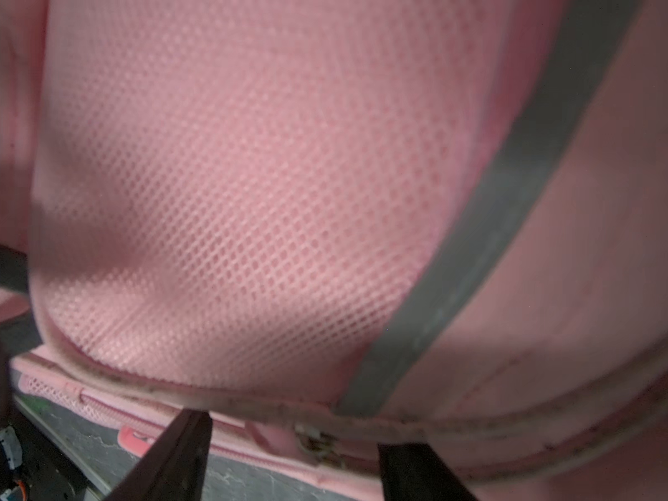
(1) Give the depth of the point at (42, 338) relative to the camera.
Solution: About 6.9 cm.
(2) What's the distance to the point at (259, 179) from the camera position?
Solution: About 5.1 cm.
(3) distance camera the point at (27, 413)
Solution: About 22.7 cm.
